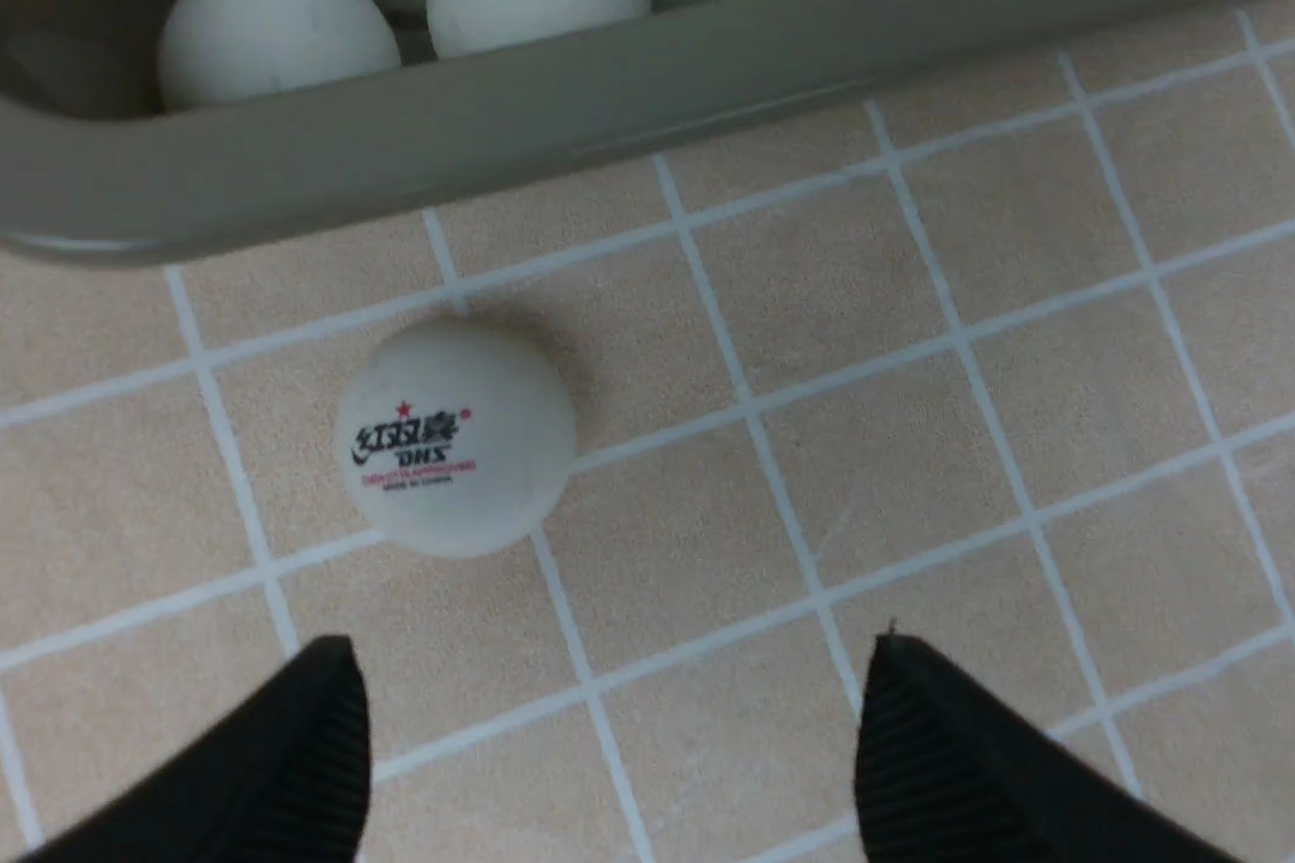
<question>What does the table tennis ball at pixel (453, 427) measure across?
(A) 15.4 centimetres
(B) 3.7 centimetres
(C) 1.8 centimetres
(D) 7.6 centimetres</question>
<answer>(B)</answer>
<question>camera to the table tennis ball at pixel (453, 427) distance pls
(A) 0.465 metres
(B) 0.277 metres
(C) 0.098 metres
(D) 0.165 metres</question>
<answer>(D)</answer>
